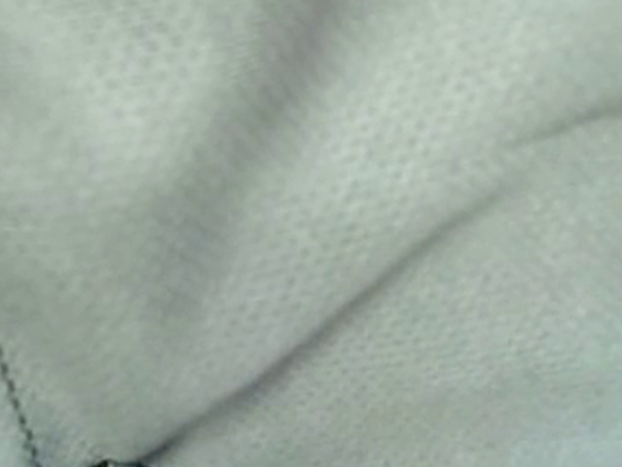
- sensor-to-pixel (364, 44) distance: 10.8 cm
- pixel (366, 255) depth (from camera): 12.1 cm
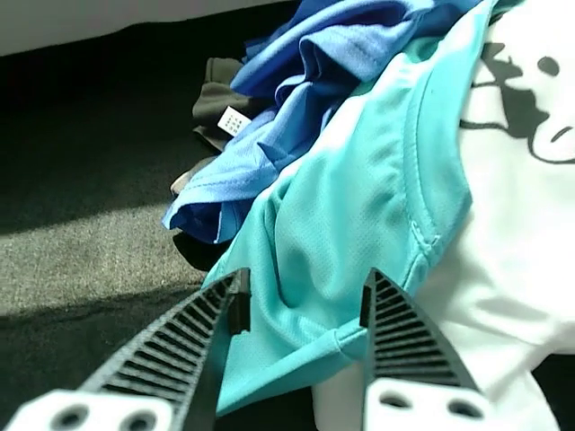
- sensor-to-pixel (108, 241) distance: 27.7 cm
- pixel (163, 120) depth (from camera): 34.8 cm
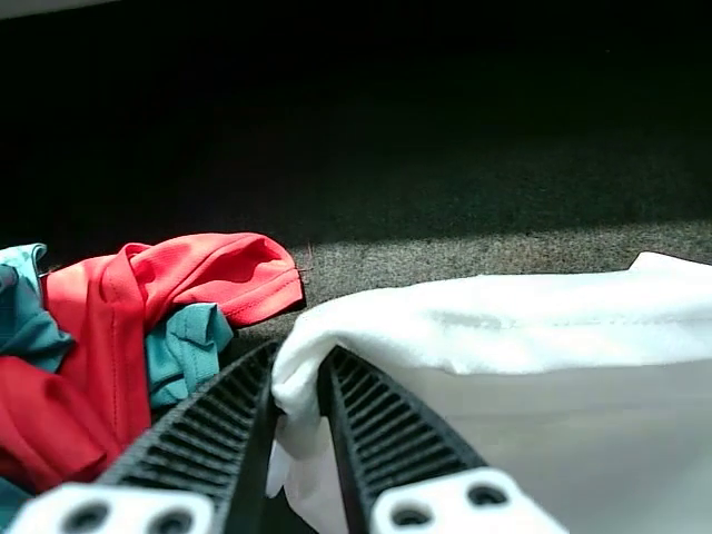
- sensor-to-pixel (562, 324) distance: 14.5 cm
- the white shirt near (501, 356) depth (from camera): 14.4 cm
